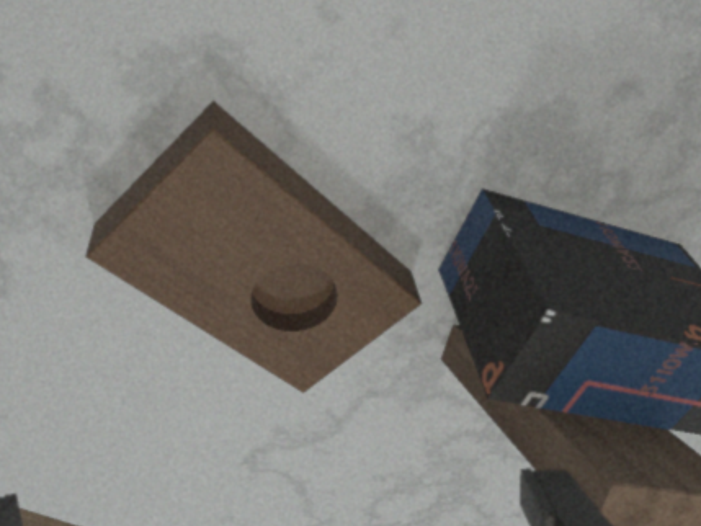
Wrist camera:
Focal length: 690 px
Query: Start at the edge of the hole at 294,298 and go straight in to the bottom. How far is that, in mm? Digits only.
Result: 9
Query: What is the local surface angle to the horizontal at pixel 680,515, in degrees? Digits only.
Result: 19
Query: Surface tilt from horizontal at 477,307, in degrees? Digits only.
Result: 90
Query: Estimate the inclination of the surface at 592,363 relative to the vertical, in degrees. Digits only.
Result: 90
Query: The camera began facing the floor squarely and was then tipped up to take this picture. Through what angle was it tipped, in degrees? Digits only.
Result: 37
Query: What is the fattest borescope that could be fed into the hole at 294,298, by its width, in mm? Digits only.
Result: 27
